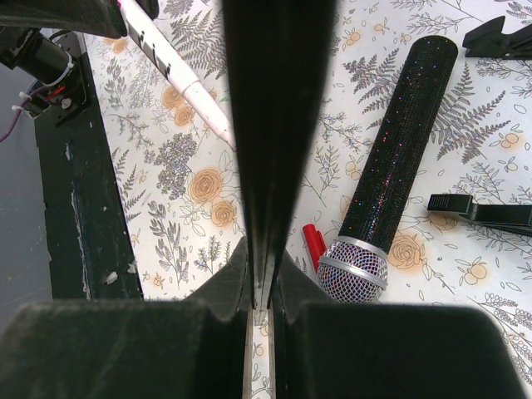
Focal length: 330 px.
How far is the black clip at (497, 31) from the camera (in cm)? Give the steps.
True span ≈ 3.1 cm
Opposite edges: (496, 57), (498, 17)
Span in the image = √((498 − 496)² + (57 − 17)²) = 40 px
Distance = focal length × true span / span in the image = 330 × 3.1 / 40 = 25.6 cm
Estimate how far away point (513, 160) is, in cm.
24.7
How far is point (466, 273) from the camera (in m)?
0.23
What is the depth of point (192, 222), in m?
0.34
